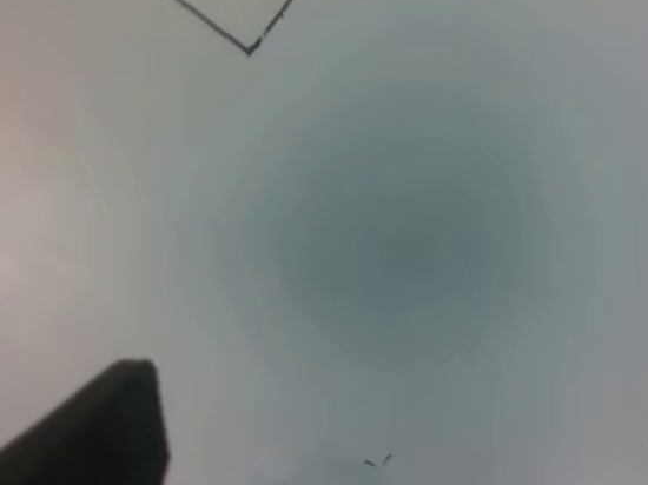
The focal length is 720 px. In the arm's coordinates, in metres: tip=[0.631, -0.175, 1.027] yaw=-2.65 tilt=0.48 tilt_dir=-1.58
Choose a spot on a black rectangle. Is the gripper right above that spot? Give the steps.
Black rectangle: pixel (250, 46)
Spot straight below the gripper: (240, 269)
Error right in the image ~ 0.002 m
Error up in the image ~ 0.117 m
Image right, in the arm's axes = (cos(yaw), sin(yaw)) = (cos(-2.65), sin(-2.65)) = (-0.882, -0.472)
Image up, in the arm's axes = (-sin(yaw), cos(yaw)) = (0.472, -0.882)
Move = error right * image right + error up * image up = 0.002 * (-0.882, -0.472) + 0.117 * (0.472, -0.882) = (0.053, -0.104) m
New position = tip + move = (0.631, -0.175) + (0.053, -0.104) = (0.684, -0.279) m
Distance to move = sqrt(0.053**2 + (-0.104)**2) = 0.117 m
Lined up (within 0.02 m)? 0.117 >= 0.02, so no
